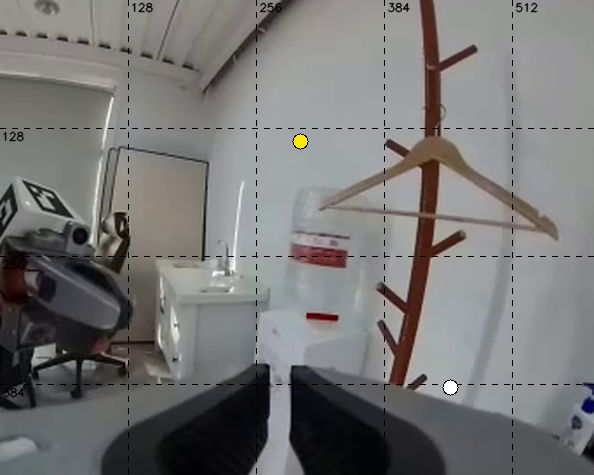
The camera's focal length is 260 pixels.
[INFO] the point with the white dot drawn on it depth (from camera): 0.641 m.
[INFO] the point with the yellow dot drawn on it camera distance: 1.350 m.
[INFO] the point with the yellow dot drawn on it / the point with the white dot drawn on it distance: 1.248 m.
